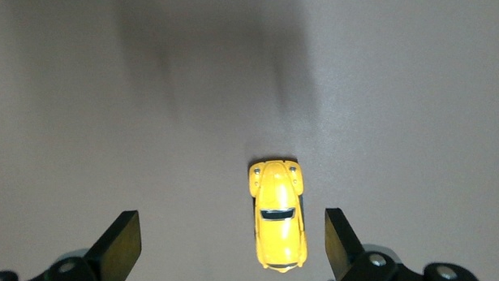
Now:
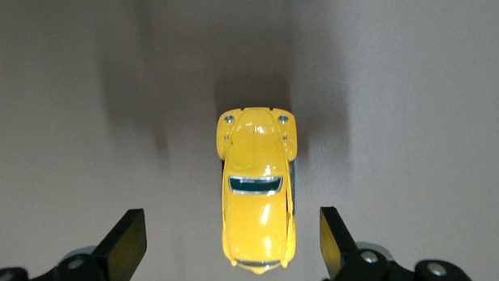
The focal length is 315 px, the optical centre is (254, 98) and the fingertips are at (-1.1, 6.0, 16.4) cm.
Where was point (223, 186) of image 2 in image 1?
[256, 216]
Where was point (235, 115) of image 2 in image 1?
[261, 168]
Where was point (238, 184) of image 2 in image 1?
[266, 214]
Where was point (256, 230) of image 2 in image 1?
[280, 243]
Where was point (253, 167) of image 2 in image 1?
[275, 202]
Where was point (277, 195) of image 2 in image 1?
[292, 219]
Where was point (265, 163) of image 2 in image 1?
[283, 199]
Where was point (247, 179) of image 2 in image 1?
[272, 210]
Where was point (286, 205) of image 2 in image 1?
[299, 225]
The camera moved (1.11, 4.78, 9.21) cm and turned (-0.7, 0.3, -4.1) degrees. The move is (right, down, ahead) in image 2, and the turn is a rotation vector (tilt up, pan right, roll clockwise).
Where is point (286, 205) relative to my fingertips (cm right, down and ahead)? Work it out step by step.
Same point in image 1: (299, 225)
Lens distortion: small, but the parallax is too slight for a reliable depth
Depth ≈ 15.5 cm
Right of the camera = (x - centre x) × depth / focal length = (286 - 254) × 15.5 / 315 = 1.6 cm
Down from the camera = (y - centre y) × depth / focal length = (205 - 98) × 15.5 / 315 = 5.3 cm
Offset = (right, down, depth) - fingertips = (1.6, 5.3, 15.5) - (-1.1, 6.0, 16.4) = (2.7, -0.7, -0.9) cm
Would the fingertips close on that exact spot? maybe
